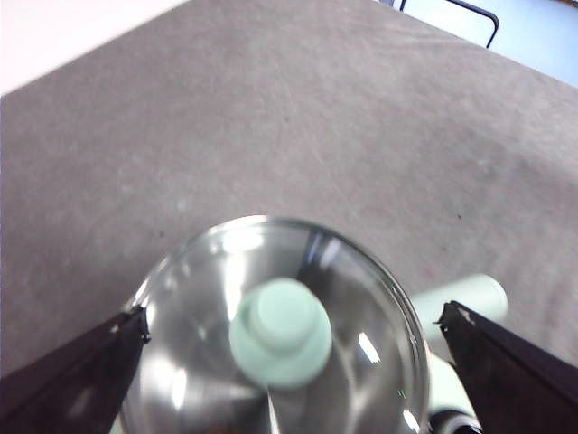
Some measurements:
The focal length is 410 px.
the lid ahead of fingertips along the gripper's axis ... 4.6 centimeters
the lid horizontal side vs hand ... Left
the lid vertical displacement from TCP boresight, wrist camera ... 4.1 centimeters down
